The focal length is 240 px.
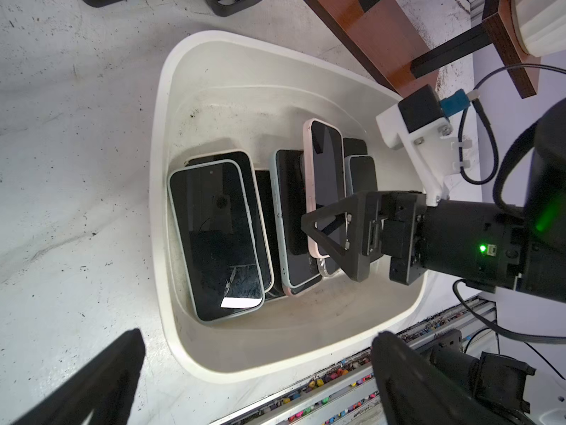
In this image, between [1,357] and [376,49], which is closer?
[1,357]

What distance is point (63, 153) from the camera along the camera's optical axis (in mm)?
193

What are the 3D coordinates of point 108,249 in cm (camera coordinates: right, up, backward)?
(-16.4, -3.2, -21.0)

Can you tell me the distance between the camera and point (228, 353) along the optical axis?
21.6 centimetres

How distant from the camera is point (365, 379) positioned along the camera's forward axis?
403 mm

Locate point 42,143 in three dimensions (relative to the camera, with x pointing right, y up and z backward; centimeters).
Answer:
(-20.7, 5.5, -18.5)

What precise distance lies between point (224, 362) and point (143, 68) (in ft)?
0.909

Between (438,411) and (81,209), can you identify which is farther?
(81,209)

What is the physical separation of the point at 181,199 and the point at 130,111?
9.7 cm

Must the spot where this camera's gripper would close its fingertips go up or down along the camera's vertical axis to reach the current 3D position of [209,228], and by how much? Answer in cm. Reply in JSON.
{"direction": "up", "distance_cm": 3.3}

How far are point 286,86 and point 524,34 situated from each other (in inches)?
12.36

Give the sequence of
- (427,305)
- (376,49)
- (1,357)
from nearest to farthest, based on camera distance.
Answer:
(1,357), (376,49), (427,305)

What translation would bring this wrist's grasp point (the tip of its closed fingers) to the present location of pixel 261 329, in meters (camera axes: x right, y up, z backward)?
(-0.016, -0.072, -0.170)

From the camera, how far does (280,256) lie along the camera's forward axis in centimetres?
27.6

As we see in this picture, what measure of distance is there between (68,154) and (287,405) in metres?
0.372

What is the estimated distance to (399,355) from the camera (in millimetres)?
85

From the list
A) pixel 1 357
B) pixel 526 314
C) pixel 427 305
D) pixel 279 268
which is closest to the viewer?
pixel 1 357

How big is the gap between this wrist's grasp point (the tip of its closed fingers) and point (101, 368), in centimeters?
5.4

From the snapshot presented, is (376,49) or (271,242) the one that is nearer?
(271,242)

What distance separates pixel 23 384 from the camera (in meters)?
0.174

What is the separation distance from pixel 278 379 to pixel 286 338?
0.092 metres

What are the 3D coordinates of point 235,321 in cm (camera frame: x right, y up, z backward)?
(-5.5, -11.5, -26.8)

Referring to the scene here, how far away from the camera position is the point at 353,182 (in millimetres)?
350

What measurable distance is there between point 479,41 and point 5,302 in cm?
65.6

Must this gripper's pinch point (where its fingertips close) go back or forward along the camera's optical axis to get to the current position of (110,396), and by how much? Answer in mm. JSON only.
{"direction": "back", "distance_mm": 22}

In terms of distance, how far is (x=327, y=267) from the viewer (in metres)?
0.310

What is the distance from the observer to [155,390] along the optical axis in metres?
0.229
